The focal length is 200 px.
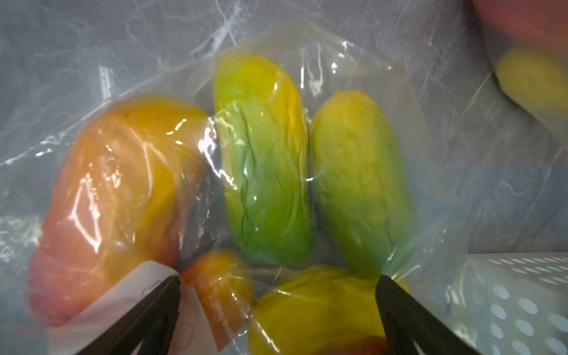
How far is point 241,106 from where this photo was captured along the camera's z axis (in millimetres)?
105

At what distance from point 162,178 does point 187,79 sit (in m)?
0.070

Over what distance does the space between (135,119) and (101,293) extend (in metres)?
0.076

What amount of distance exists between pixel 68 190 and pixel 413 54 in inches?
9.74

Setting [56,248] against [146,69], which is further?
[146,69]

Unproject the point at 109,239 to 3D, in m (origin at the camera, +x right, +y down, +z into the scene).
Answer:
(-0.077, 0.028, 0.091)

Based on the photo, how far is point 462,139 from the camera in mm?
188

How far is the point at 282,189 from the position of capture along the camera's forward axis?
0.108 metres

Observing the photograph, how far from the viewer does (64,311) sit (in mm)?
88

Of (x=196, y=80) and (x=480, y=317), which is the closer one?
(x=196, y=80)

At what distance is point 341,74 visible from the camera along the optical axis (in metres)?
0.156

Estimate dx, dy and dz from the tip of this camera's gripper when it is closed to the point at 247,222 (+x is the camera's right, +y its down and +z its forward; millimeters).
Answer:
(-17, -26, 13)

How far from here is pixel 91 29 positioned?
120 millimetres

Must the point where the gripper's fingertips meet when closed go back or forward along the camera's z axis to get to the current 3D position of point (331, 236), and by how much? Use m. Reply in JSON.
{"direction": "forward", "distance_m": 0.039}

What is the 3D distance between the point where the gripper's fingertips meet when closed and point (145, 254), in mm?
67

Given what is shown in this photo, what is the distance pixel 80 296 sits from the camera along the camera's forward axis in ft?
0.289

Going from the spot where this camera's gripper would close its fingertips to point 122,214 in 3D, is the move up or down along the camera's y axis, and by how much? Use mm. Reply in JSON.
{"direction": "up", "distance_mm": 33}

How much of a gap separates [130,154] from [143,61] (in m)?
0.068

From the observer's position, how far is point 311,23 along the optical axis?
0.148 meters

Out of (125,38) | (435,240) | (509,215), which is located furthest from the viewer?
(509,215)

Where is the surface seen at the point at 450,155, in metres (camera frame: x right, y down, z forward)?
(0.161, -0.016, 0.185)

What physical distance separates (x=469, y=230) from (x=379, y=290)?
0.579 feet

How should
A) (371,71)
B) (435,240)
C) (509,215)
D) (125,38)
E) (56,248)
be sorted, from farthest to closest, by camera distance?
(509,215) > (435,240) > (371,71) > (125,38) > (56,248)

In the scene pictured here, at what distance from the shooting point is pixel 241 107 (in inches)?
4.14

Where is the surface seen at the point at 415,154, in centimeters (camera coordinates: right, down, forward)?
(12.2, -1.5, 17.7)

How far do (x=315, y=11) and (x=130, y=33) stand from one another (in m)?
0.126

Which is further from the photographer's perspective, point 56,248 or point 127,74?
point 127,74
